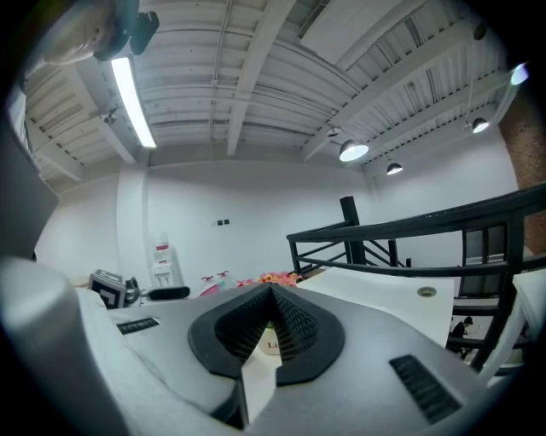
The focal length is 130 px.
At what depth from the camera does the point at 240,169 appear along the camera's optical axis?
240.7 centimetres

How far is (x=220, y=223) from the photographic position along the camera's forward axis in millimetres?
2151

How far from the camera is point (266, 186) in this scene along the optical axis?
2.568 meters

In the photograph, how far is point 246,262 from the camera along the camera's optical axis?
87.70 inches

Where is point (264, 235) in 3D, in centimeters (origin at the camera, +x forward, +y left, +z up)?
(241.2, 18.0, -35.7)

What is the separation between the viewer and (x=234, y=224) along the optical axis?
2237 millimetres

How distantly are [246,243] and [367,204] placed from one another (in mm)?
4106

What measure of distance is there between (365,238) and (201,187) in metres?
2.409

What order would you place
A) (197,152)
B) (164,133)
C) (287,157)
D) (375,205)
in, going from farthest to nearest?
(375,205) > (287,157) > (197,152) > (164,133)

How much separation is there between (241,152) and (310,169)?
1.741 metres

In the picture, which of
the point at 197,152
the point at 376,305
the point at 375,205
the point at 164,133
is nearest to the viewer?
the point at 376,305

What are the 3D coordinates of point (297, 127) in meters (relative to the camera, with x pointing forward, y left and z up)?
(2.270, -0.478, 1.802)

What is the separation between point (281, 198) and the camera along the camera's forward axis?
8.713ft

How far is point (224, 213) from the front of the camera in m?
2.199

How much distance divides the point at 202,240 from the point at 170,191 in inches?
41.67

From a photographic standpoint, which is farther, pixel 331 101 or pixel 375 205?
pixel 375 205

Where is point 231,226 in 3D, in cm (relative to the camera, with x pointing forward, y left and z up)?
(221.7, 74.2, -16.8)

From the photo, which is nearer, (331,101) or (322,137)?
(331,101)

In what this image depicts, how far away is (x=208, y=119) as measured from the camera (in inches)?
64.83

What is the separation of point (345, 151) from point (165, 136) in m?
2.994

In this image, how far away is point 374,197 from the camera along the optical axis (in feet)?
12.971

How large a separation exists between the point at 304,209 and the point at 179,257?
2.630 m
